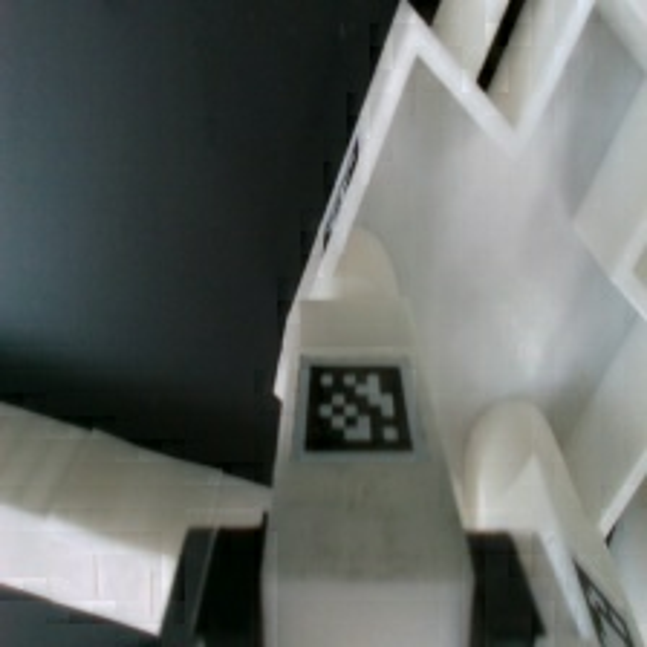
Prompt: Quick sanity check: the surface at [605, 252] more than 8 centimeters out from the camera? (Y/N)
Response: Y.

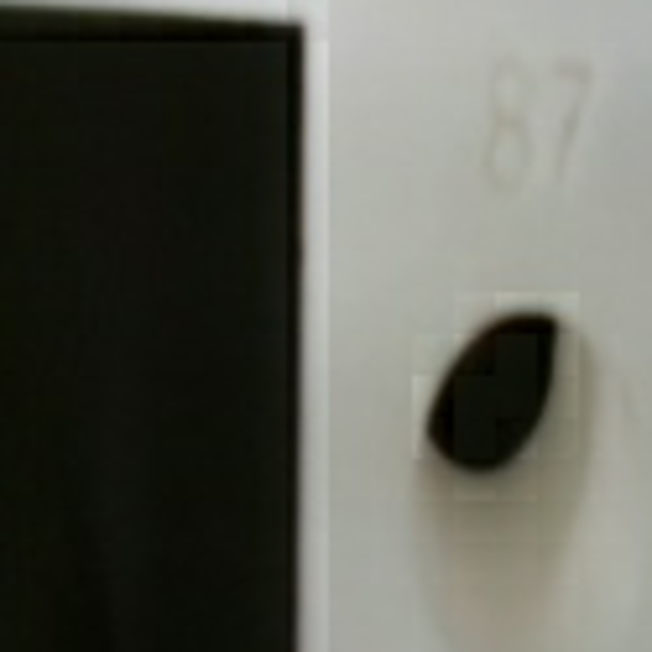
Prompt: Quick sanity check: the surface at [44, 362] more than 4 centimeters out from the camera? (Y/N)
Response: Y.

